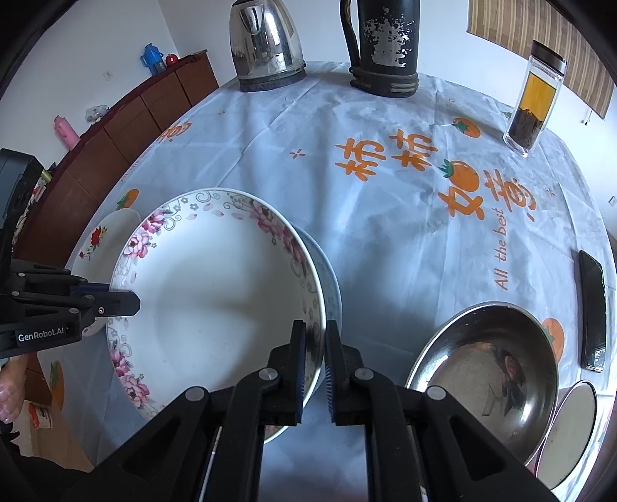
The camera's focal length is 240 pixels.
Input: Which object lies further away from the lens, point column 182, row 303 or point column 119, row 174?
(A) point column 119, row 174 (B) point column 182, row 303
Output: A
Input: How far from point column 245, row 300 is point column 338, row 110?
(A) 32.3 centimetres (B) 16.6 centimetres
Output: A
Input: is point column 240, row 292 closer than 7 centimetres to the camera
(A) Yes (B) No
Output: B
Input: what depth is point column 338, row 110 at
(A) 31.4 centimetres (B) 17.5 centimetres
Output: A
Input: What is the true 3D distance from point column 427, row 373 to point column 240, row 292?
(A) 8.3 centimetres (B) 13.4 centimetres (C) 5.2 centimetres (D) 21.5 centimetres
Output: B
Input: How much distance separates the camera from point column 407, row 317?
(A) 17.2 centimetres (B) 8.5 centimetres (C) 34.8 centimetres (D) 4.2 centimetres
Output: A
